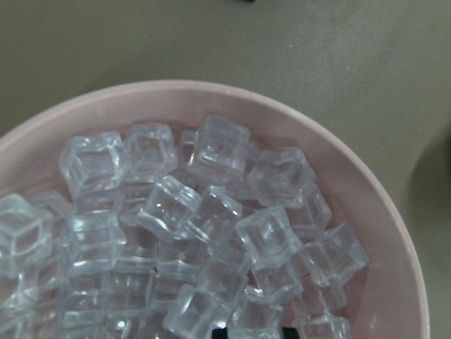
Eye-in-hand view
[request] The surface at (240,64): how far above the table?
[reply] ~0.0 centimeters
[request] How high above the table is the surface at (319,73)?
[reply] ~0.0 centimeters
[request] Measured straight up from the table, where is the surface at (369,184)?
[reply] ~9.9 centimeters
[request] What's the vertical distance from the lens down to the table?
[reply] ~22.3 centimeters
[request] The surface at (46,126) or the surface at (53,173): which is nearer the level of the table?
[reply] the surface at (53,173)
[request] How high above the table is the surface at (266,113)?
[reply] ~9.6 centimeters
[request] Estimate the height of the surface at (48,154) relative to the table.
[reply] ~8.0 centimeters
